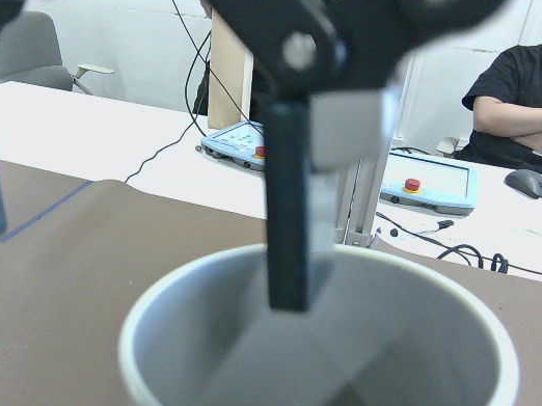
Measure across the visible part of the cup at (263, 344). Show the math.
Actual span: about 8.5 cm
Edge pixels: (119, 344), (512, 344)
Span in the image = 512 - 119 = 393 px
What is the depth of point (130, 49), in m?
2.673
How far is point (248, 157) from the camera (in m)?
1.065
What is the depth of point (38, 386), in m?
0.403
